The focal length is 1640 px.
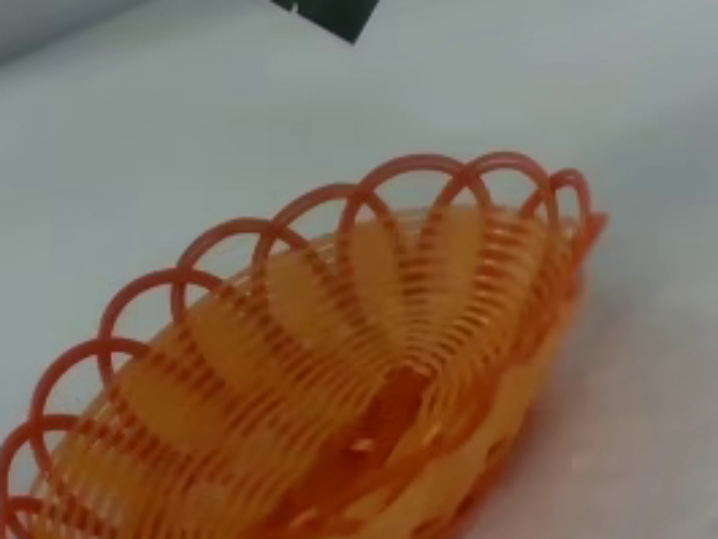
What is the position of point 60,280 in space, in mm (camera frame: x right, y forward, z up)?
(-104, 569, -4)

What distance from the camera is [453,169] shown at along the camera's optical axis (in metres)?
0.451

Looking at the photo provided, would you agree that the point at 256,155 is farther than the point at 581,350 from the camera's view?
Yes

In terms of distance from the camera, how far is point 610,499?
36.4cm

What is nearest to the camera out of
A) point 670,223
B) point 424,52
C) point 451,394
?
point 451,394

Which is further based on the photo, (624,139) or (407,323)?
(624,139)

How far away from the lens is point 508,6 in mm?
689

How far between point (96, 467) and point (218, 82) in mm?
350

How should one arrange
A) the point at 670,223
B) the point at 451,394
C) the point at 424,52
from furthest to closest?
the point at 424,52
the point at 670,223
the point at 451,394

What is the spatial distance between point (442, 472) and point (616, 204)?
17.1 centimetres

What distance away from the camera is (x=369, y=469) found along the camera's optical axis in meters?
0.393

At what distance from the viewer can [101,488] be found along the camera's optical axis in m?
0.388

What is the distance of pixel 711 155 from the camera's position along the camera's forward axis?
1.657 feet

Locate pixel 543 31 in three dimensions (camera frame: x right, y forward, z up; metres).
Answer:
(0.072, 0.648, 0.094)

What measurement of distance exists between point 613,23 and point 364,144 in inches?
4.46

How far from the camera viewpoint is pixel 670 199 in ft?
1.596

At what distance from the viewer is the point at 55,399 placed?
48.4cm

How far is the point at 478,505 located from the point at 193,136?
0.321 meters

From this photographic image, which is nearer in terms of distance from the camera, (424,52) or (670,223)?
(670,223)

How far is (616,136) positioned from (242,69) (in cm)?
23.2

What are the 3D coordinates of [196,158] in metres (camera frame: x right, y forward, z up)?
(-0.064, 0.638, 0.044)

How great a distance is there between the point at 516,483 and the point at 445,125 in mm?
233

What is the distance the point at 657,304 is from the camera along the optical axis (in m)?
0.433
